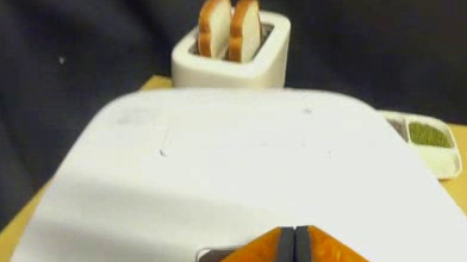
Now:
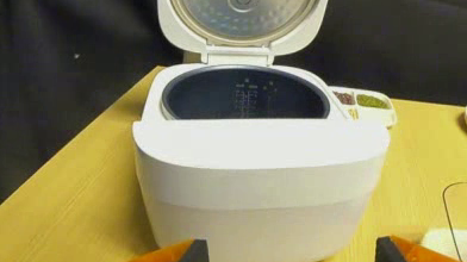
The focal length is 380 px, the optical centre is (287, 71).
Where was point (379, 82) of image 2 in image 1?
[439, 101]
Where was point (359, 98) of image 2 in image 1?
[412, 129]
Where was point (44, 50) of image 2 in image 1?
[21, 60]
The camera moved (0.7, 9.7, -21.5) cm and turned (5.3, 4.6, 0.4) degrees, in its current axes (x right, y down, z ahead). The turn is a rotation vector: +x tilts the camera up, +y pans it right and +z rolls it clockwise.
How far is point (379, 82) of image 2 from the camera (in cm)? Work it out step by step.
Match in image 1: (439, 101)
Lens distortion: too large to triangulate
Estimated depth ≈ 91.0 cm
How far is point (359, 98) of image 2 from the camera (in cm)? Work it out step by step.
Match in image 1: (412, 129)
Lens distortion: too large to triangulate
Estimated depth ≈ 80.0 cm
